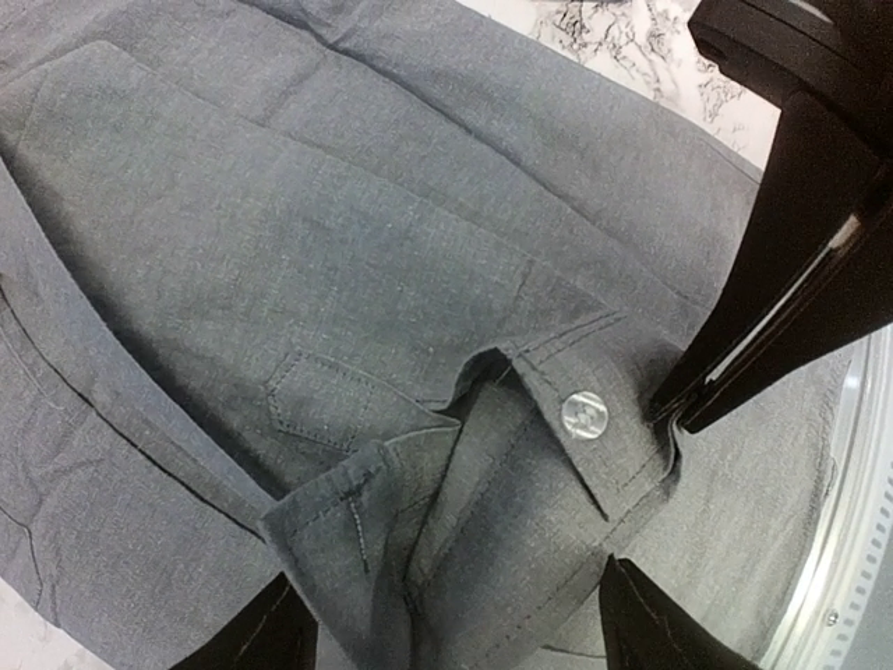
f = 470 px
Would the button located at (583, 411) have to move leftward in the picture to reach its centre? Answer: yes
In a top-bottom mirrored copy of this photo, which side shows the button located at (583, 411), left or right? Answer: right
